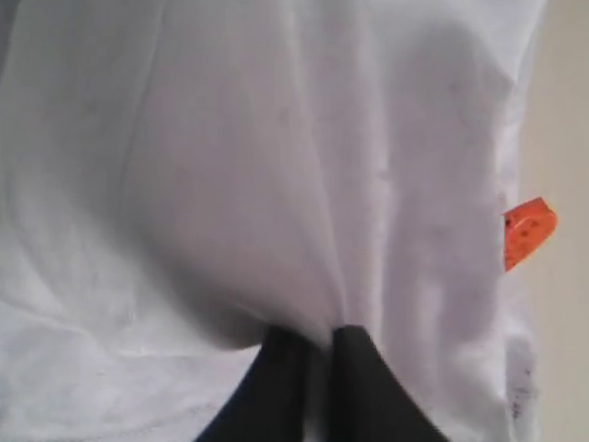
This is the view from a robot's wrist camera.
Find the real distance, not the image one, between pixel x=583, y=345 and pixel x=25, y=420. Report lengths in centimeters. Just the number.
23.3
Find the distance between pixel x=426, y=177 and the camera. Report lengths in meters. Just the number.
0.239
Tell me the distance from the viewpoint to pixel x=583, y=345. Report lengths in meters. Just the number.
0.282
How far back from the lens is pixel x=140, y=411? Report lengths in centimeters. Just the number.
21.6
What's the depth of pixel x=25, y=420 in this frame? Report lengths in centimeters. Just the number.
20.5
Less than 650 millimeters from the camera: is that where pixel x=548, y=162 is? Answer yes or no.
yes
